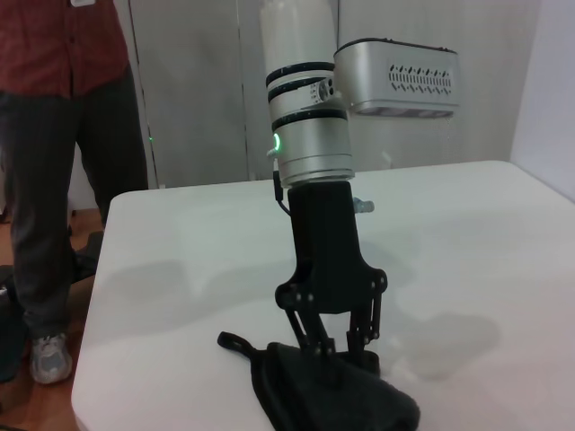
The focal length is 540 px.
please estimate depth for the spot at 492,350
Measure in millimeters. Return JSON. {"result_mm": 453}
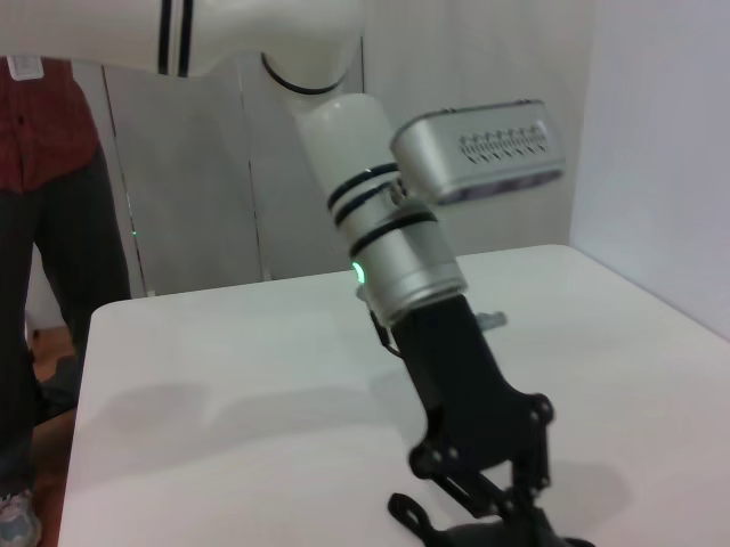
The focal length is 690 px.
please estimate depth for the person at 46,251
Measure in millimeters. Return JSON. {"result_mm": 1309}
